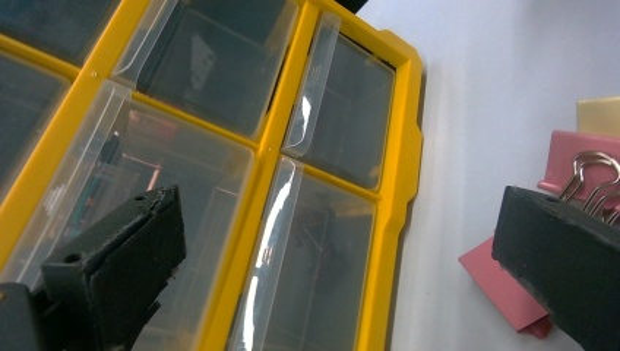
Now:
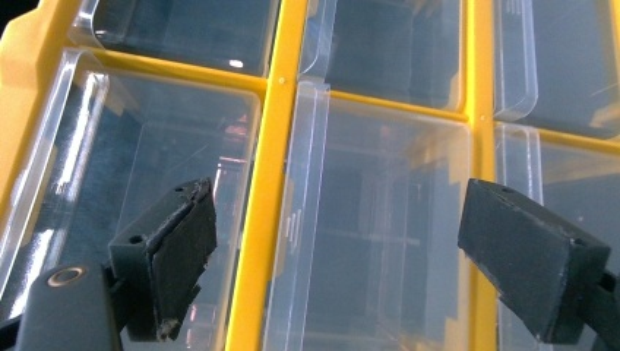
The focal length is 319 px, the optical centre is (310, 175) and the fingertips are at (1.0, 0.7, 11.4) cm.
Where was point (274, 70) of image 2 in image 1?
[88, 63]
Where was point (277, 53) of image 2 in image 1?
[97, 49]
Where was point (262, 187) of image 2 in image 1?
[38, 162]
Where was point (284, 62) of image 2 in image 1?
[102, 59]
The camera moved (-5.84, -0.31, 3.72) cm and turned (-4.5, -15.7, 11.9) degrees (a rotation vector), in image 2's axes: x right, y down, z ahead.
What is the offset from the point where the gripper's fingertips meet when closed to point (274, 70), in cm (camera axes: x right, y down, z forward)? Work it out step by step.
Same point in image 1: (88, 63)
Lens distortion: small
Without the rotation = (88, 63) rotated by (4.5, 15.7, -11.9) degrees = (178, 87)
Disparity in x = 178 - 274 = -96 px
Pixels from centre = 178 - 310 = -132 px
Depth = (focal length * move right - pixels from centre * move ahead) / disparity = (319 * (-5.84) - (-132) * 3.72) / (-96) = (-1862.96 - (-491.04)) / (-96) = -1371.92 / (-96) = 14.3 cm
Right of the camera = (x - centre x) * depth / focal length = (274 - 310) * 14.3 / 319 = -1.6 cm
Down from the camera = (y - centre y) * depth / focal length = (70 - 175) * 14.3 / 319 = -4.7 cm
Offset = (right, down, depth) - fingertips = (-1.6, -4.7, 14.3) - (1.0, 0.7, 11.4) = (-2.6, -5.4, 2.9) cm
Between the fingers? no
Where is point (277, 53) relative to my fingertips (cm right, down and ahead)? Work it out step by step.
Same point in image 1: (97, 49)
Lens distortion: small
Without the rotation = (97, 49) rotated by (4.5, 15.7, -11.9) degrees = (182, 72)
Disparity in x = 182 - 277 = -95 px
Pixels from centre = 182 - 310 = -128 px
Depth = (focal length * move right - pixels from centre * move ahead) / disparity = (319 * (-5.84) - (-128) * 3.72) / (-95) = (-1862.96 - (-476.16)) / (-95) = -1386.8 / (-95) = 14.6 cm
Right of the camera = (x - centre x) * depth / focal length = (277 - 310) * 14.6 / 319 = -1.5 cm
Down from the camera = (y - centre y) * depth / focal length = (53 - 175) * 14.6 / 319 = -5.6 cm
Offset = (right, down, depth) - fingertips = (-1.5, -5.6, 14.6) - (1.0, 0.7, 11.4) = (-2.5, -6.3, 3.2) cm
Between the fingers? no
